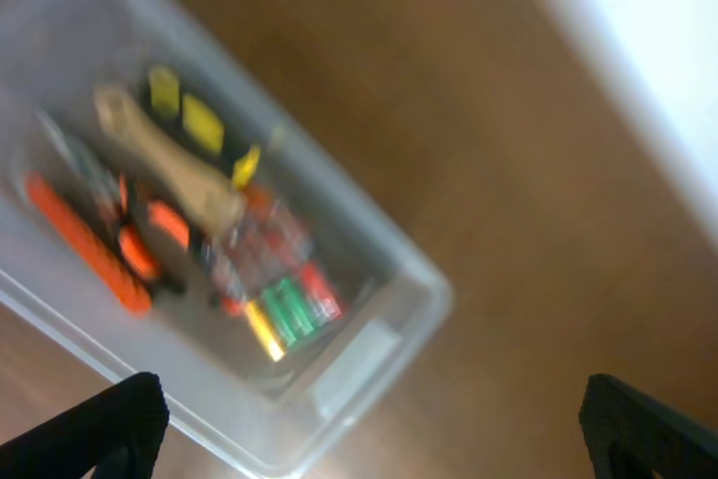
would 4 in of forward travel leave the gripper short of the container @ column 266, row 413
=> yes
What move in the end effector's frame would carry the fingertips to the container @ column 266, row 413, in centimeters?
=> 9.5 cm left, 23.1 cm down, 21.3 cm forward
